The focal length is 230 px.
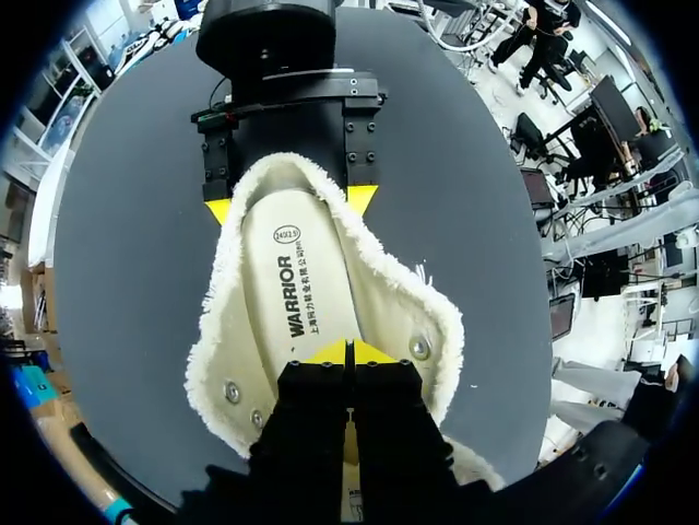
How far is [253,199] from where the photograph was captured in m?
0.127

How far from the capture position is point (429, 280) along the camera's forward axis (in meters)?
0.173

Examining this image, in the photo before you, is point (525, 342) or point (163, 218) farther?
point (525, 342)

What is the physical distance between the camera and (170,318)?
0.466 feet

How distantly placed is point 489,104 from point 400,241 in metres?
2.002

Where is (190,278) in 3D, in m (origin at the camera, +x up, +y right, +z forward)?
(-0.017, -0.128, 0.150)

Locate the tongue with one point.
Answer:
(346,498)

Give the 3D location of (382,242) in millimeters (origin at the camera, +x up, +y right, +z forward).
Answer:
(11, 23, 174)

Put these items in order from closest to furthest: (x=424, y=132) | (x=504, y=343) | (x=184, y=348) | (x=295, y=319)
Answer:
(x=295, y=319)
(x=184, y=348)
(x=504, y=343)
(x=424, y=132)

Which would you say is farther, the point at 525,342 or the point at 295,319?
the point at 525,342

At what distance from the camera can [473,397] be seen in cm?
16.3

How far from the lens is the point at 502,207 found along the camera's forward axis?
0.197 metres

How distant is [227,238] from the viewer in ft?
0.328

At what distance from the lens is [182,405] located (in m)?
0.130

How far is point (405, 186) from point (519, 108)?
2393 millimetres

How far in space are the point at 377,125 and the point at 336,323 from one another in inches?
7.00

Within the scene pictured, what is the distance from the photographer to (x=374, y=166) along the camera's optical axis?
0.452 ft

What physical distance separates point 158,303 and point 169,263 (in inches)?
1.46
